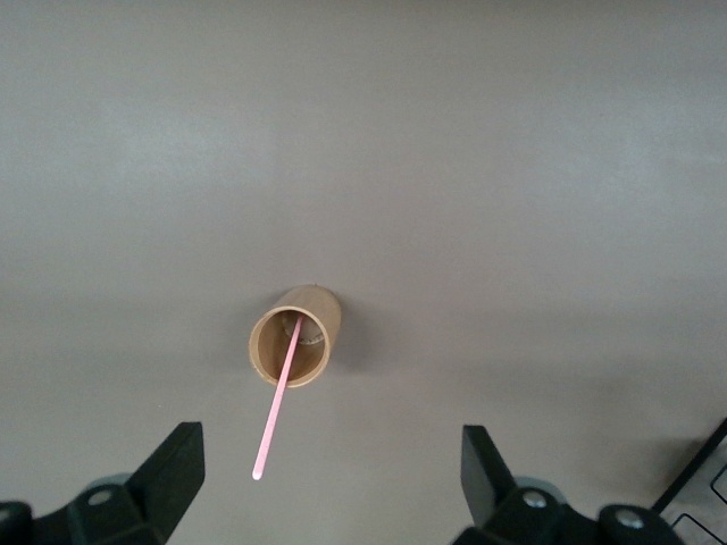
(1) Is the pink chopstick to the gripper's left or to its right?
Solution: left
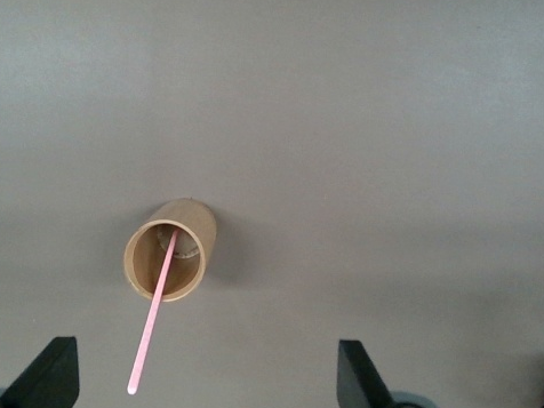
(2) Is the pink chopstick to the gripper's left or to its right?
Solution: left
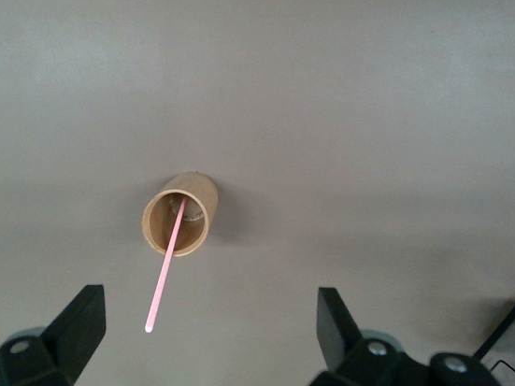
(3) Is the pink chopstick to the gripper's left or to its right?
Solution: left
